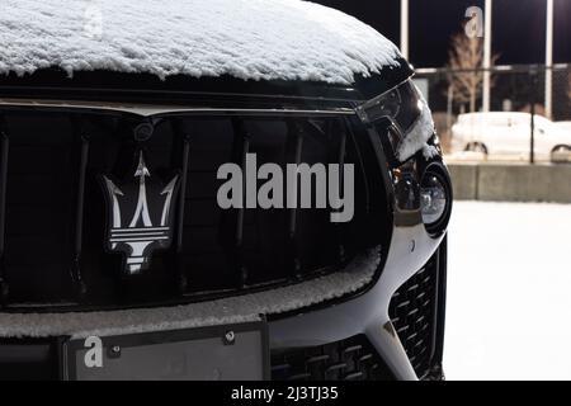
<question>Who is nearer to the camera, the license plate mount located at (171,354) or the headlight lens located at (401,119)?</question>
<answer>license plate mount</answer>
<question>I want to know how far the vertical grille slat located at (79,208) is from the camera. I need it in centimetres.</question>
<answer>175.1</answer>
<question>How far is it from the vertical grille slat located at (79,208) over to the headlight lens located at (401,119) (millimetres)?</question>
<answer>645</answer>
